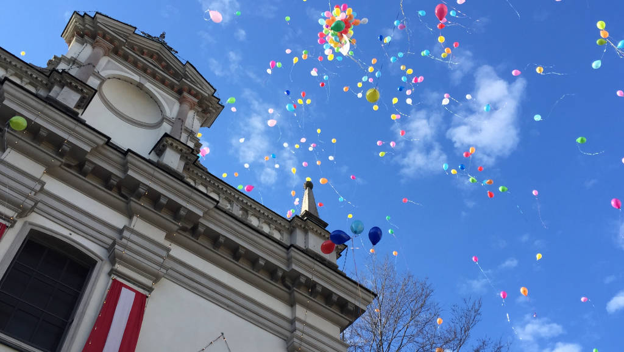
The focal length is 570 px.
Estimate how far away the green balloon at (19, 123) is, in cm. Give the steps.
Endpoints: (8, 123), (27, 123)
Actual size ≈ 36.1 cm
Size in the image = 27 − 8 = 19 px
Depth = focal length × actual size ÷ size in the image = 570 × 36.1 ÷ 19 = 1083.0 cm
